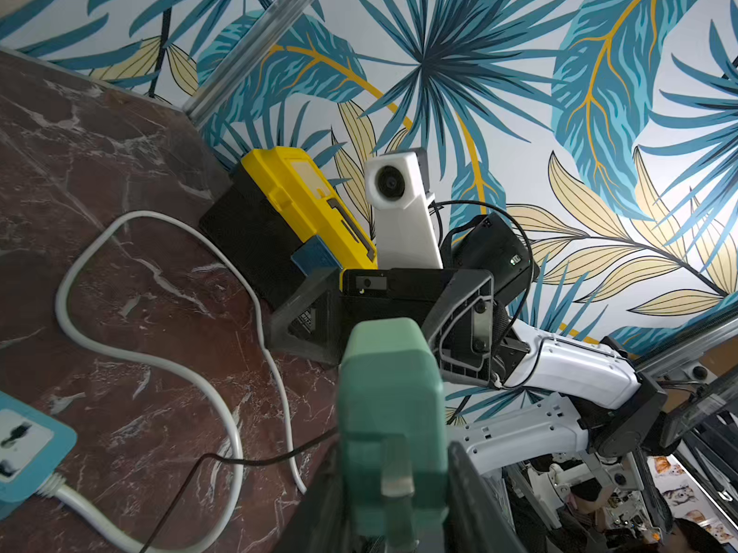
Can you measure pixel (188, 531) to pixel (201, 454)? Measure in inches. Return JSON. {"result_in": 2.5}
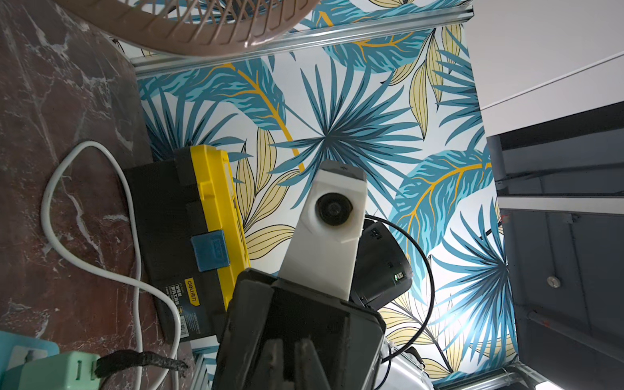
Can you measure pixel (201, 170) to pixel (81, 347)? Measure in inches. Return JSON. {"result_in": 10.9}
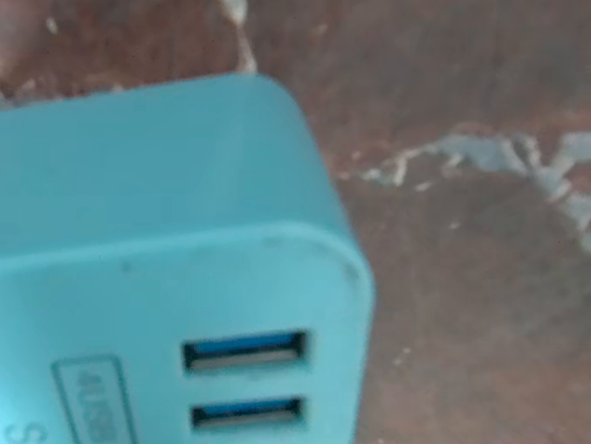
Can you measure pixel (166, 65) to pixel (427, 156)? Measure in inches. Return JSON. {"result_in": 1.5}
